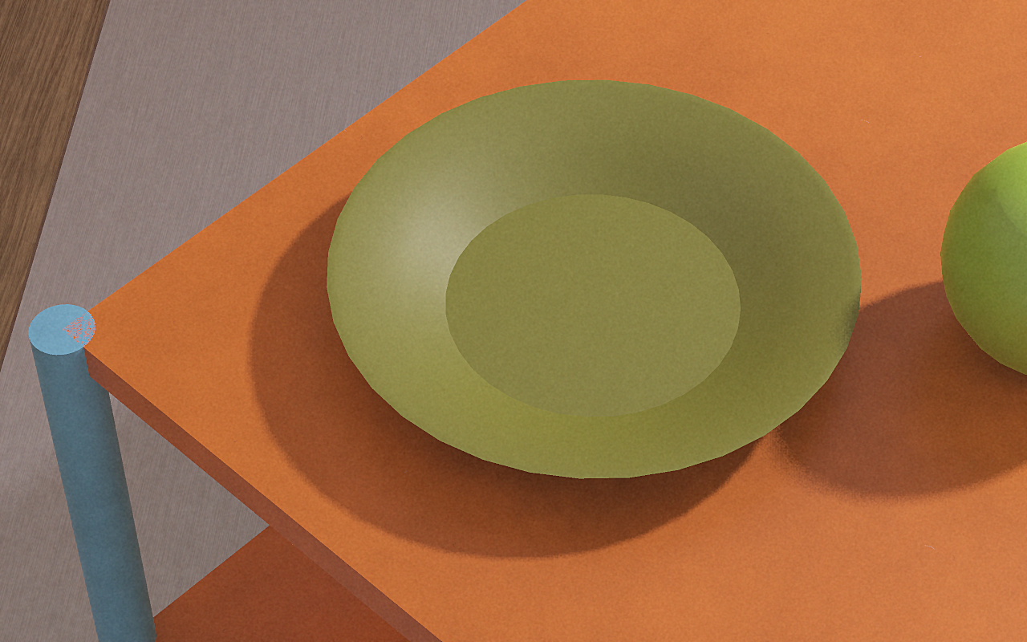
far object pixel (617, 557) vs pixel (398, 639)	pixel (398, 639)
far object pixel (652, 301) vs pixel (58, 491)	pixel (58, 491)
far object pixel (509, 3) vs the plate at pixel (594, 278)	pixel (509, 3)
est. distance pixel (509, 3) to the plate at pixel (594, 278) (centimeters)	37.2
straight-line distance pixel (398, 639) to pixel (652, 301) (centimeters)	18.8
camera-to-pixel (172, 424) distance (centimeters)	74.4
